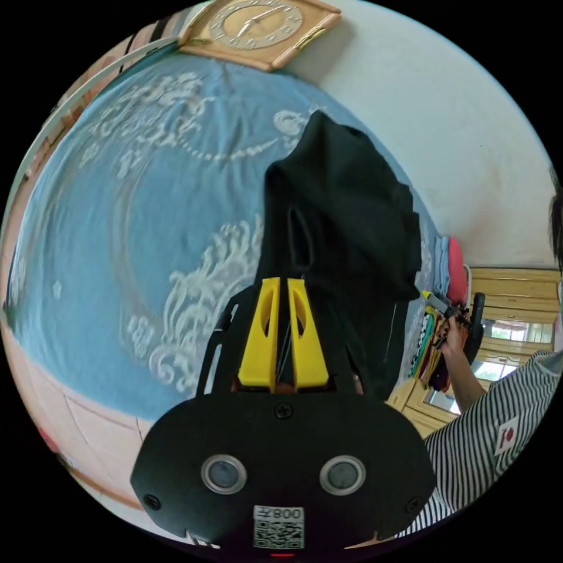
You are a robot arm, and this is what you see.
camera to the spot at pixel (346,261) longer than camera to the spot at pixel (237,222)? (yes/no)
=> Yes
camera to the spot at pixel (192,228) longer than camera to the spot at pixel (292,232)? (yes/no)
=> No
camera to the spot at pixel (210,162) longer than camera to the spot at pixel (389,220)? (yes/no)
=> No
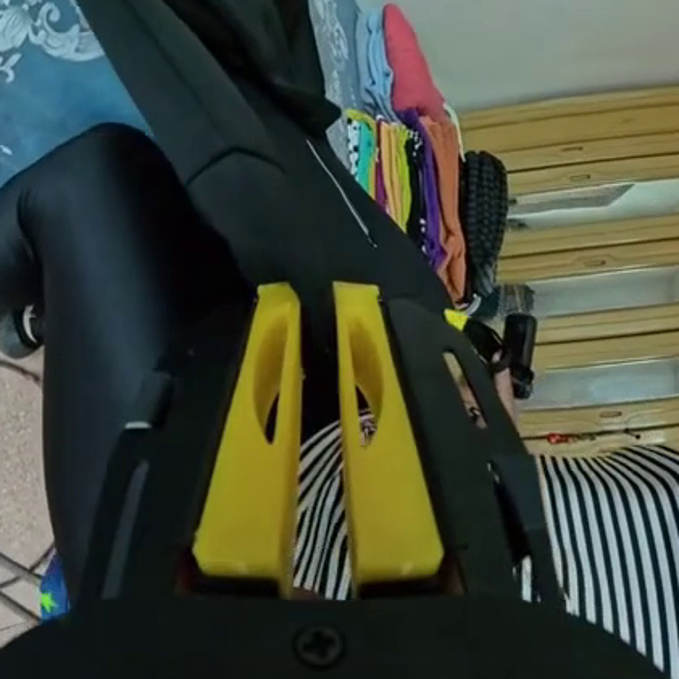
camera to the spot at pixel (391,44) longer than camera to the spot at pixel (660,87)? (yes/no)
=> No
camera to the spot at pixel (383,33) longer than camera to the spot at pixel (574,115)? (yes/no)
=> No
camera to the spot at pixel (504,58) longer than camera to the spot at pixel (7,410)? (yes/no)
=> Yes
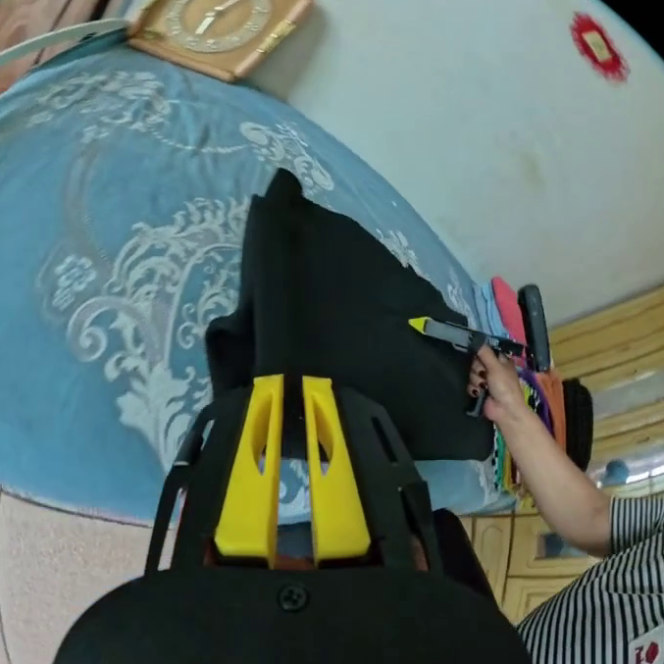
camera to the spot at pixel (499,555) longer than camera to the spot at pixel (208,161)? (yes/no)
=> Yes
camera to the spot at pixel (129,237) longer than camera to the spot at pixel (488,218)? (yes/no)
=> No
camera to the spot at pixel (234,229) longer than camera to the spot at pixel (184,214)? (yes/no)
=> Yes
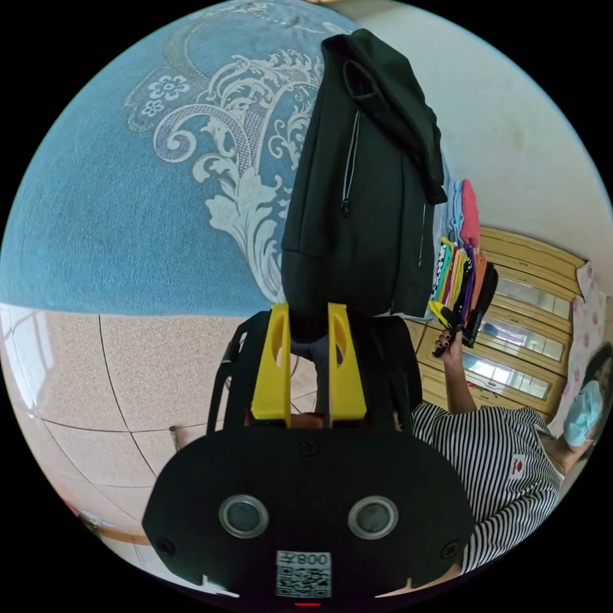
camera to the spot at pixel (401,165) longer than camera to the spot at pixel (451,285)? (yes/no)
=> No
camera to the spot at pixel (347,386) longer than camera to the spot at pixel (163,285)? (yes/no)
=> No
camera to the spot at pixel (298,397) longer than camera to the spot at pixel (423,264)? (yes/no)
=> Yes
